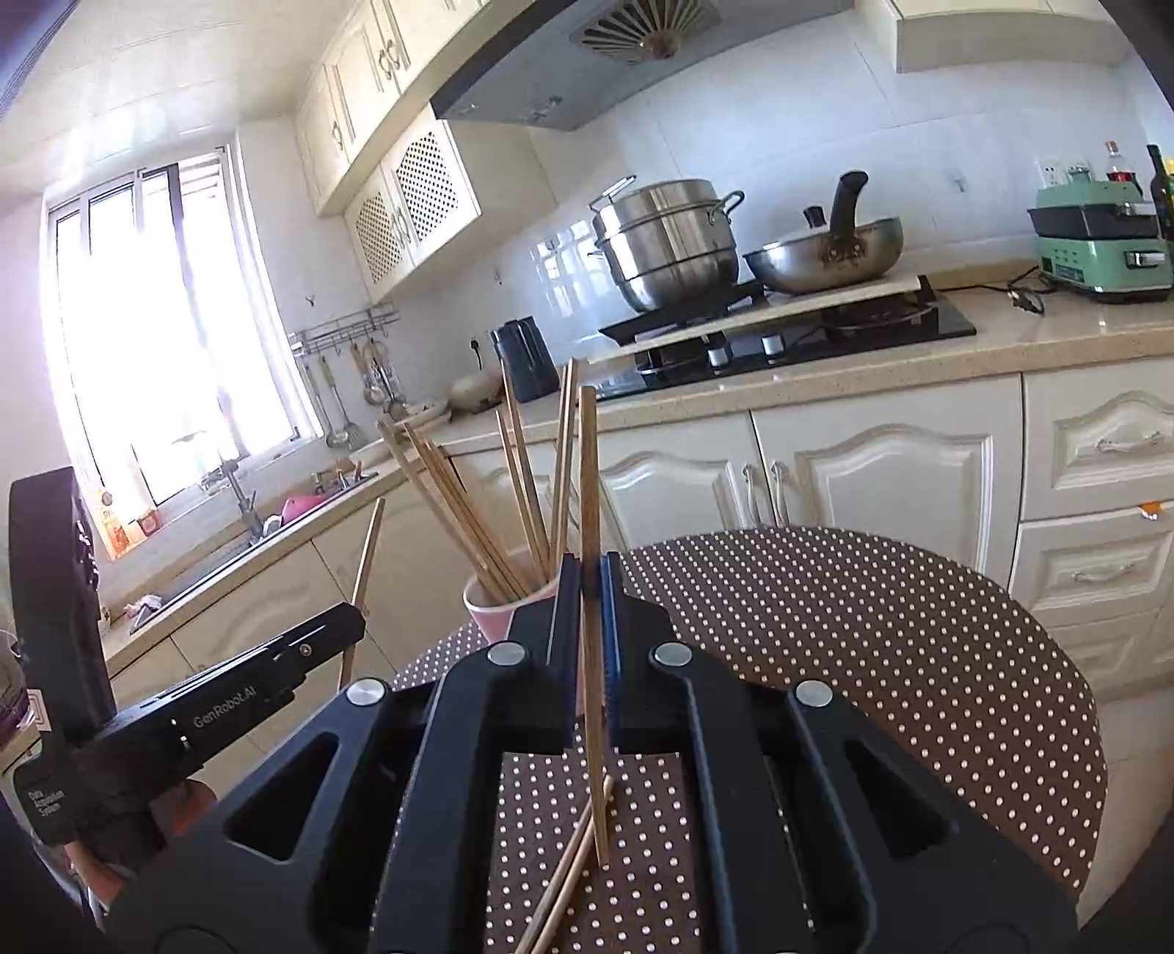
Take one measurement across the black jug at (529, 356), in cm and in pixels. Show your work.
Actual size: about 13.2 cm
Edges: (505, 368), (547, 349)
Size in pixels = sqrt((547 - 505)^2 + (368 - 349)^2) = 46 px
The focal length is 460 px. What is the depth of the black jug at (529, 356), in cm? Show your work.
Depth = focal length * actual size / size in pixels = 460 * 13.2 / 46 = 132.0 cm
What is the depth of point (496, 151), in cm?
111.8
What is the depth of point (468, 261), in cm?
156.5
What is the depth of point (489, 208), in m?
1.10
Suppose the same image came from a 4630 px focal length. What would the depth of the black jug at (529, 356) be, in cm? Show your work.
Depth = focal length * actual size / size in pixels = 4630 * 13.2 / 46 = 1328.6 cm
